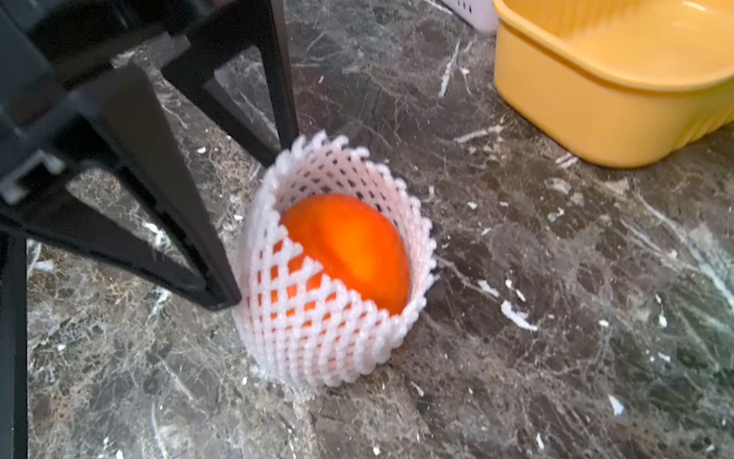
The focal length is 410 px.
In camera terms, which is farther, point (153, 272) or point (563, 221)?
point (563, 221)

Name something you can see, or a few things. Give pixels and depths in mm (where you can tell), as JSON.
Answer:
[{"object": "table", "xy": [604, 376], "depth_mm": 190}, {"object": "orange", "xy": [348, 243], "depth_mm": 166}, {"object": "foam net", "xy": [322, 332]}]

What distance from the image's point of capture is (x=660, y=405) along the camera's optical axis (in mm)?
179

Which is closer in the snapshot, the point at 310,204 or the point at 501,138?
the point at 310,204

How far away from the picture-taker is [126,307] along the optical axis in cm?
23.7

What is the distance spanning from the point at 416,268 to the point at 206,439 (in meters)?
0.13

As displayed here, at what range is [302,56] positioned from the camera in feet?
1.34

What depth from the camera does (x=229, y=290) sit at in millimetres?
142

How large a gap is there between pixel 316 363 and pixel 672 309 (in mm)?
188

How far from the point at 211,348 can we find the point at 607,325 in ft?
0.69

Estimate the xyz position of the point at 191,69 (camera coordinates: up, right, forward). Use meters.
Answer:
(0.070, -0.085, 0.203)

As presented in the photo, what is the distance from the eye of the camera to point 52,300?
244 mm

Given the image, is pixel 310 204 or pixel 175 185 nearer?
pixel 175 185

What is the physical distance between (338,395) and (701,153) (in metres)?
0.28

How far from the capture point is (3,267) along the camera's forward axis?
26.5 cm

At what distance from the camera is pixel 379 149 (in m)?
0.31

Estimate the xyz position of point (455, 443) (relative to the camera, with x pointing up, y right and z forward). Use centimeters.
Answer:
(-9.1, 4.0, 17.5)

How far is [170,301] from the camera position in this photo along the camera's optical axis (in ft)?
0.78
